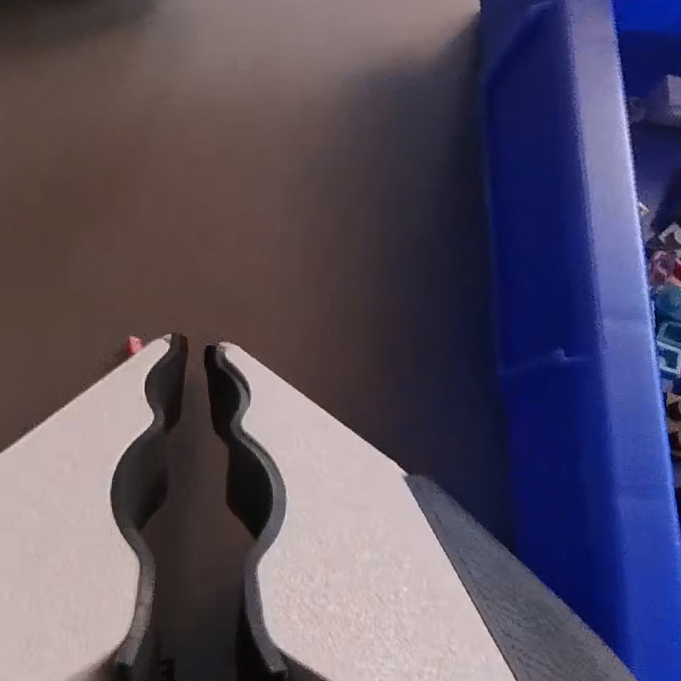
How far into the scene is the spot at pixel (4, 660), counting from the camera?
0.061 m
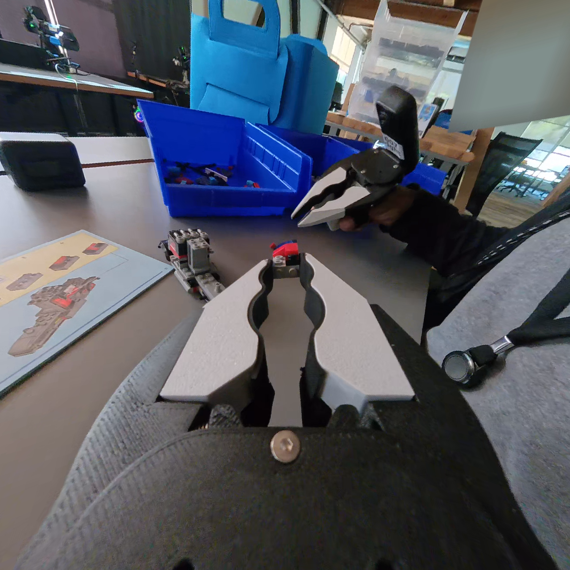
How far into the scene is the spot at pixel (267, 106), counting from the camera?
0.575 m
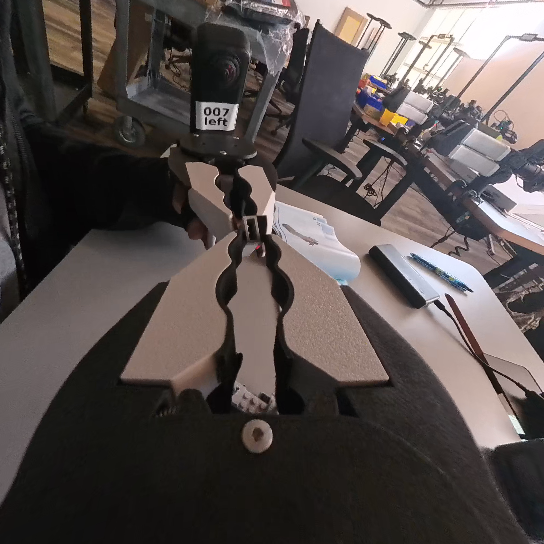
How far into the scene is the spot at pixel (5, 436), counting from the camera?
0.165 m
